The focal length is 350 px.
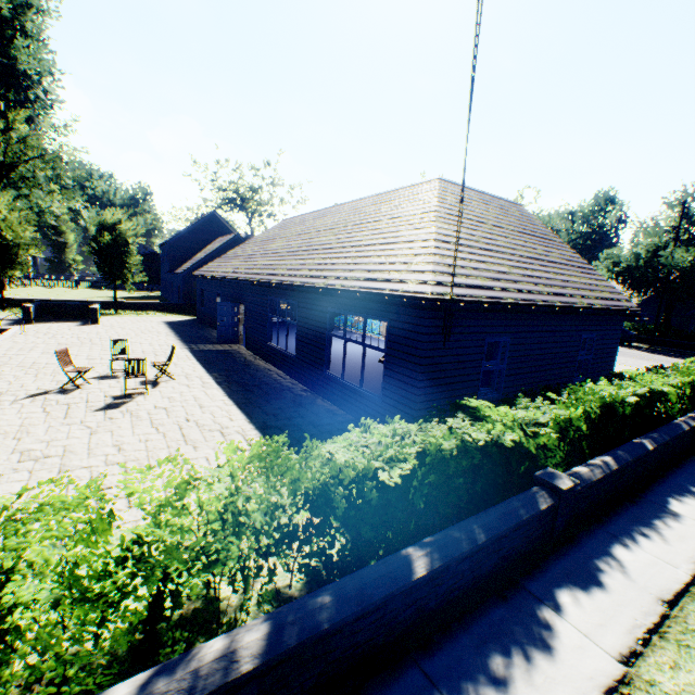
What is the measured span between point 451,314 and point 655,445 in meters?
5.03

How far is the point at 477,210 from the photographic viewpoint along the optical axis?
41.0 feet

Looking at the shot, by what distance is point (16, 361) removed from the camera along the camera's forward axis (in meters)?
12.5

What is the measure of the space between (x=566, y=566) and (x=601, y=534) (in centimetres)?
119

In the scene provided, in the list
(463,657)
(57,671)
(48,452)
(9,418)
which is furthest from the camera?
(9,418)

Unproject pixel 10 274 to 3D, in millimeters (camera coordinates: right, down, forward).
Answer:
(-22954, -4990, 23656)

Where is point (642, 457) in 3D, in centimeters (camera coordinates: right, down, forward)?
(589, 220, 695)

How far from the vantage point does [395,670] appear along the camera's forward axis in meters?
3.25

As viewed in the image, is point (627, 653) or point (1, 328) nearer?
point (627, 653)

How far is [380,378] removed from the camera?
13.9 meters

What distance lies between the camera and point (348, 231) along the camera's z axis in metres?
13.7

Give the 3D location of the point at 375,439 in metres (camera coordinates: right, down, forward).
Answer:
(0.35, 1.17, 4.43)

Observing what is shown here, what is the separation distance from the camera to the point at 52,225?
6938 centimetres

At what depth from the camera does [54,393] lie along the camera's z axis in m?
9.70

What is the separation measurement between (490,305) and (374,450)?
521 centimetres

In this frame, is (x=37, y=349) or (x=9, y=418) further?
(x=37, y=349)

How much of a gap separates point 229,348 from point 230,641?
51.9ft

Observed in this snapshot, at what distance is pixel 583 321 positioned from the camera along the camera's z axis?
11.0 meters

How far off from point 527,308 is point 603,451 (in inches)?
137

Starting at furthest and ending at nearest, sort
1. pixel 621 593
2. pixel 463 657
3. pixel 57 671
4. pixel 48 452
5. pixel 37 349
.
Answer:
1. pixel 37 349
2. pixel 48 452
3. pixel 621 593
4. pixel 463 657
5. pixel 57 671

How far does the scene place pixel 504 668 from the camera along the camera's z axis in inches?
131

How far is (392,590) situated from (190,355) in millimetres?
14172

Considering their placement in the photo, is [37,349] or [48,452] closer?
[48,452]
